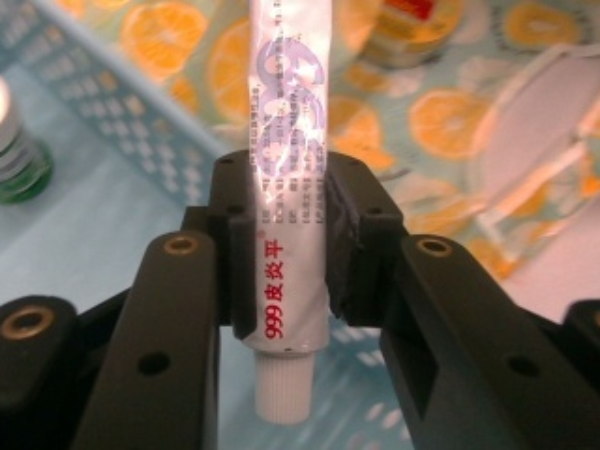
> I want to know how far the white cap near (284, 372) is from the camera. Measure in inches. Tell me briefly.
It's roughly 3.5 in from the lens.
> Before I do anything, I need to know how wide the white cap near (284, 372) is. Measure in inches. Tell me briefly.
Looks like 0.5 in.
